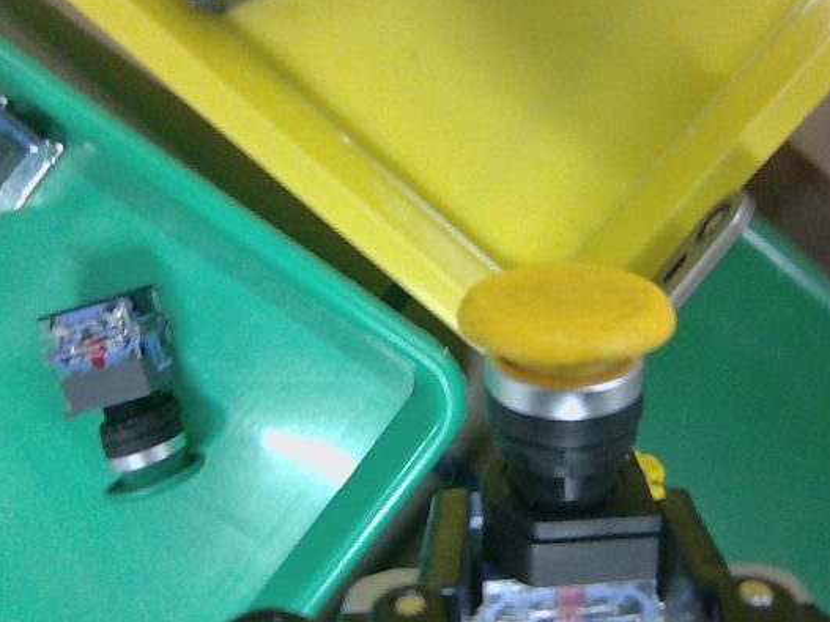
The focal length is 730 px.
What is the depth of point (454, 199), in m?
0.306
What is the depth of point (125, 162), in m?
0.268
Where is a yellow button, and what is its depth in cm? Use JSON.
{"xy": [563, 322], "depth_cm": 12.8}
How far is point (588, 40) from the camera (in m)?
0.300
